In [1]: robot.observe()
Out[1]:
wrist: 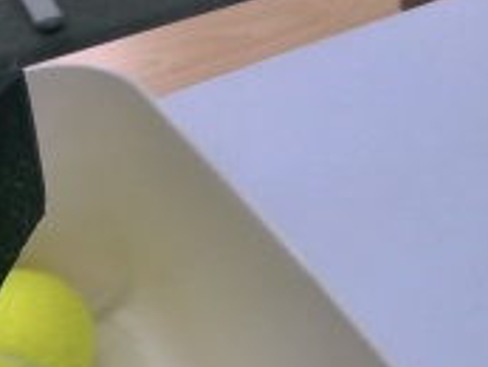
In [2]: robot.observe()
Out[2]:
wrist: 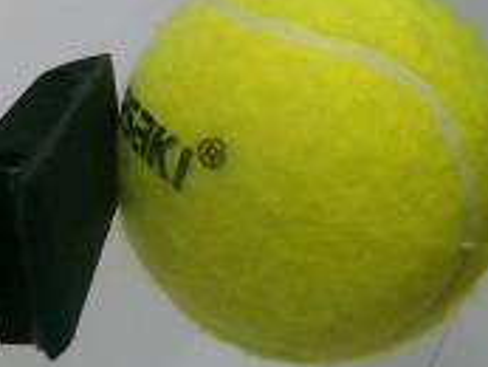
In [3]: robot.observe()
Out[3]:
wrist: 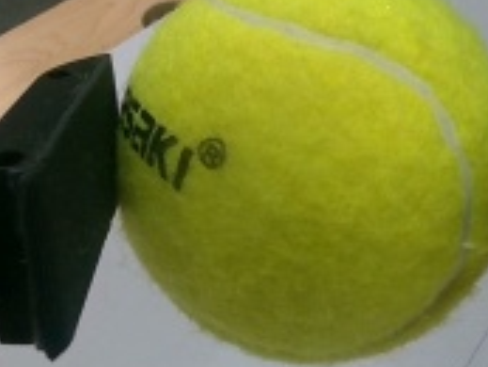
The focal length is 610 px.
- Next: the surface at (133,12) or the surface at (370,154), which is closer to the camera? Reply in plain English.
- That's the surface at (370,154).
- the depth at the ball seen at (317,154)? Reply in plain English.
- Estimated at 67 mm.
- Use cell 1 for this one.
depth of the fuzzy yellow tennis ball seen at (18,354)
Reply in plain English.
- 250 mm or so.
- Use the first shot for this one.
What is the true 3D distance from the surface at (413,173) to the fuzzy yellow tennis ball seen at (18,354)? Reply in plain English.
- I get 260 mm.
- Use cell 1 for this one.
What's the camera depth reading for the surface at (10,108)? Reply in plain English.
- About 88 mm.
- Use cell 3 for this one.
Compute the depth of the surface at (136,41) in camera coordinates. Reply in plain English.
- Maybe 434 mm.
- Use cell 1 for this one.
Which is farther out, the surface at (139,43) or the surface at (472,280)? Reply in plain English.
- The surface at (139,43) is further.
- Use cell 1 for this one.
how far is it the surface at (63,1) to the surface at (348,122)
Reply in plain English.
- About 1422 mm apart.
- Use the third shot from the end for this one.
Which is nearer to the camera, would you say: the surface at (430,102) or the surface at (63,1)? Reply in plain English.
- That would be the surface at (430,102).
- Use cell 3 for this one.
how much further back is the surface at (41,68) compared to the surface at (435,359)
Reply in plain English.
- Roughly 170 mm.
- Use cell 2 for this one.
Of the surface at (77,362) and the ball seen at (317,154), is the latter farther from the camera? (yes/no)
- No
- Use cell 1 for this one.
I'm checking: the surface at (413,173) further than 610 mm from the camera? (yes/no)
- No
